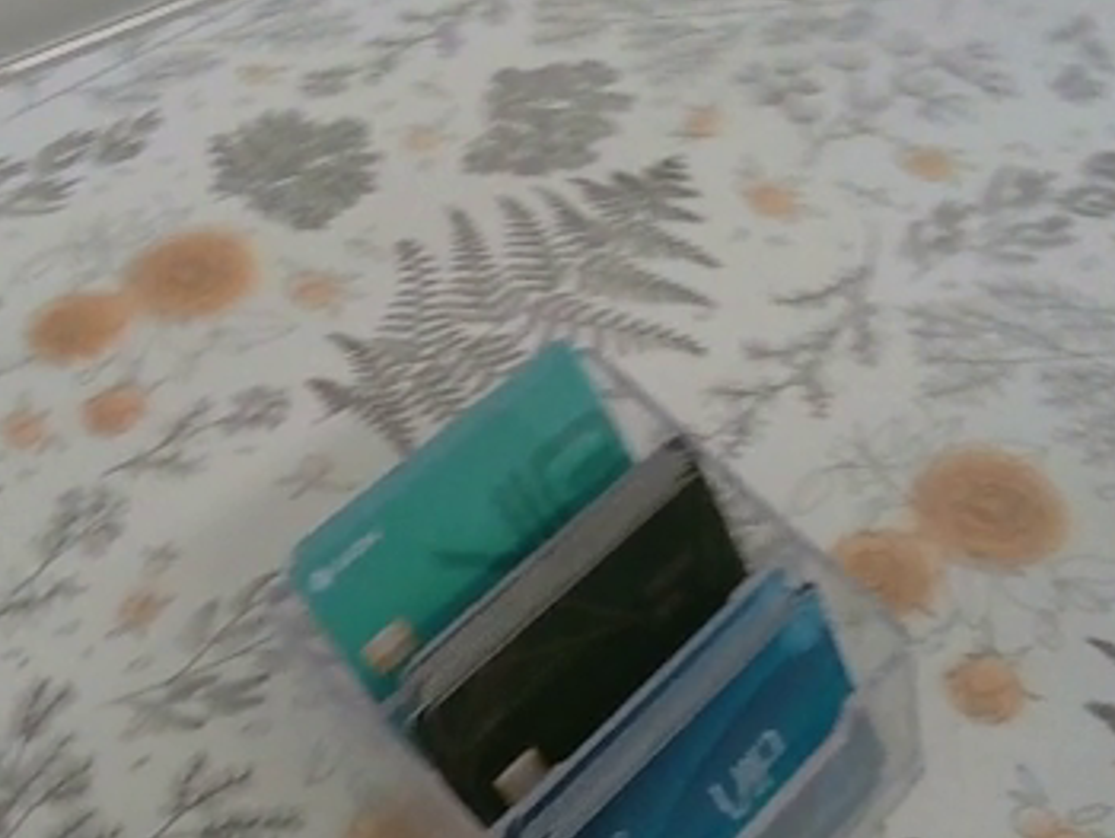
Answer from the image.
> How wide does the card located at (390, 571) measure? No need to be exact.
About 3 centimetres.
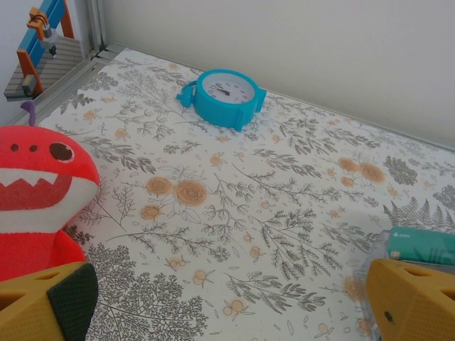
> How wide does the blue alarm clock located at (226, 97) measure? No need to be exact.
About 11 centimetres.
